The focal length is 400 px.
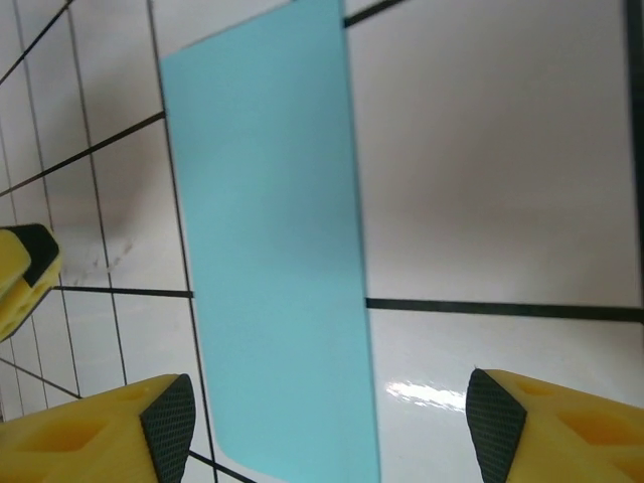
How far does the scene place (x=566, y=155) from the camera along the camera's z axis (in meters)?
0.103

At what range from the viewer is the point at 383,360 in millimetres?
146

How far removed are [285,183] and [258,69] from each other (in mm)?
50

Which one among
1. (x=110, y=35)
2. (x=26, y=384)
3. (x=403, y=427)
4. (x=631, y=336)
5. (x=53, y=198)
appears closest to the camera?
(x=631, y=336)

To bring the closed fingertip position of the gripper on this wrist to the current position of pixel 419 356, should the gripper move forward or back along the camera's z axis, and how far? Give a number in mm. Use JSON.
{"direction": "forward", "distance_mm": 44}

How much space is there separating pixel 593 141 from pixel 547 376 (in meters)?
0.065

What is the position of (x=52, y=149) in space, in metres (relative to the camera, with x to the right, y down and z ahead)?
(-0.218, -0.078, 0.319)

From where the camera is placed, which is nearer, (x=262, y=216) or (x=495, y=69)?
(x=495, y=69)

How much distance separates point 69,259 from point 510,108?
0.342 metres

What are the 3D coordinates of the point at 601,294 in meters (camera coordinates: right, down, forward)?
(0.072, 0.013, 0.102)

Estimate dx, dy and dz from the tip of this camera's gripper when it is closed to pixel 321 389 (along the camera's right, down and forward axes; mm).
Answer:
(-2, 26, 74)

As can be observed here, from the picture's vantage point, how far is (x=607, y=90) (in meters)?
0.096

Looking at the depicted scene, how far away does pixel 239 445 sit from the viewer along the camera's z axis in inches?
8.23

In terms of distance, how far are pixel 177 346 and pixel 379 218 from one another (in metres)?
0.160

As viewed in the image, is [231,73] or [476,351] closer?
[476,351]

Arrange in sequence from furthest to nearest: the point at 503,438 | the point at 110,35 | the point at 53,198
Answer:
1. the point at 53,198
2. the point at 110,35
3. the point at 503,438

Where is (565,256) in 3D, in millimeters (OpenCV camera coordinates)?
(65, 3, 106)

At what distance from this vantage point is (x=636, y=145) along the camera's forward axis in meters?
0.094

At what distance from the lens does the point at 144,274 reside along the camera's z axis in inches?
9.86

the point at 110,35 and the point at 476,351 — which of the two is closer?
the point at 476,351

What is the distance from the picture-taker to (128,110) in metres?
0.237

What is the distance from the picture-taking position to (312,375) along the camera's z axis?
0.170 meters

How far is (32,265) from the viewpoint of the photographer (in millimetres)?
167

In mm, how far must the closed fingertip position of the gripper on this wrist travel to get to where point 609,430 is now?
54

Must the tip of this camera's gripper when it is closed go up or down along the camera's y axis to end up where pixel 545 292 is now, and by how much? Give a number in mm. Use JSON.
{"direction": "up", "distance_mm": 21}

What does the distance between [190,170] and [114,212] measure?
0.094 metres

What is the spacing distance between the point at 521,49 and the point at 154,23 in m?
0.188
